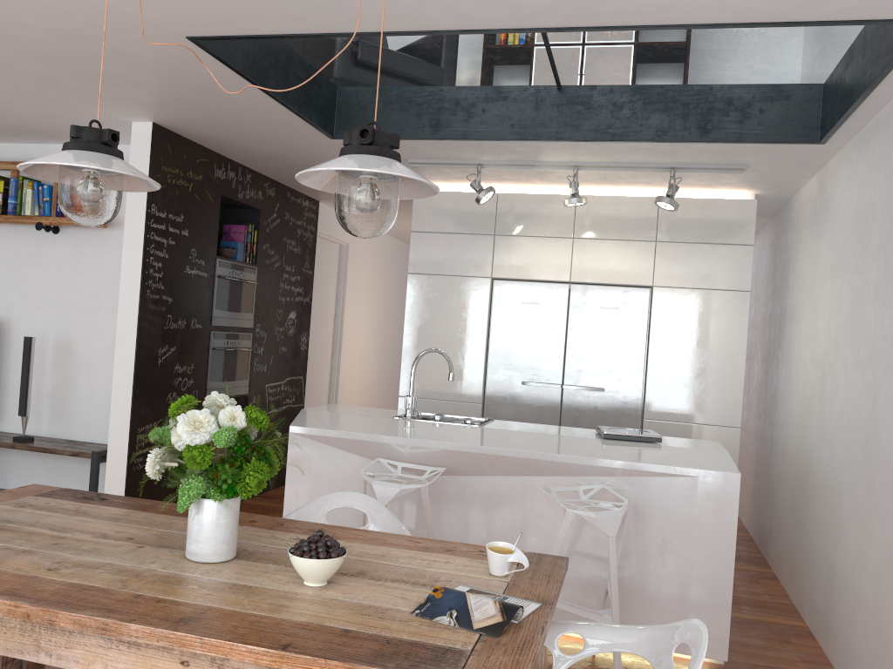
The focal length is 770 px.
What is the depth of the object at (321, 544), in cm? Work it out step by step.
Edge pixels: (289, 550), (346, 550)
Actual span ≈ 14.2 cm
Apparent span = 346 - 289 = 57 px
Depth = focal length × actual span / apparent span = 770 × 14.2 / 57 = 191.8 cm
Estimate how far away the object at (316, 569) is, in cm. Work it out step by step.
Edge pixels: (288, 553), (344, 560)
Actual span ≈ 13.9 cm
Apparent span = √((344 - 288)² + (560 - 553)²) = 56 px
Depth = focal length × actual span / apparent span = 770 × 13.9 / 56 = 191.1 cm
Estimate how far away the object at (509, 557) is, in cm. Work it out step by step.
Edge pixels: (487, 560), (528, 560)
Actual span ≈ 11.0 cm
Apparent span = 528 - 487 = 41 px
Depth = focal length × actual span / apparent span = 770 × 11.0 / 41 = 206.6 cm
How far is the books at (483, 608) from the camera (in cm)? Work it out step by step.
Edge pixels: (410, 612), (540, 604)
Actual span ≈ 30.4 cm
Apparent span = √((540 - 410)² + (612 - 604)²) = 130 px
Depth = focal length × actual span / apparent span = 770 × 30.4 / 130 = 180.1 cm
